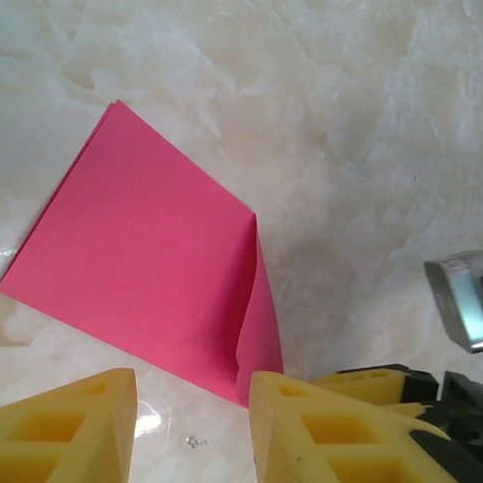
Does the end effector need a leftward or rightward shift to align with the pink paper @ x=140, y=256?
left

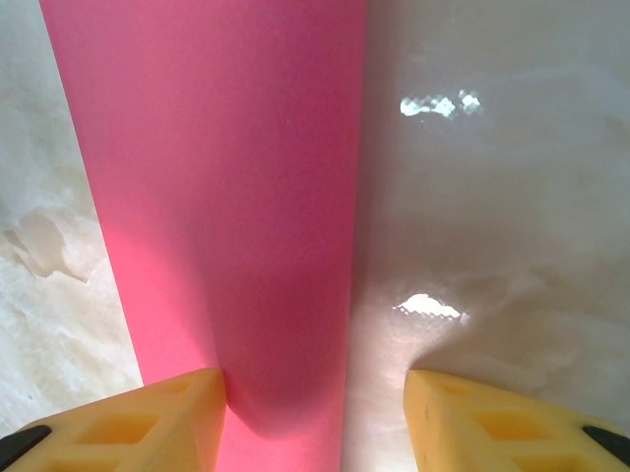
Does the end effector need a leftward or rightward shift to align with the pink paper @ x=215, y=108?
left

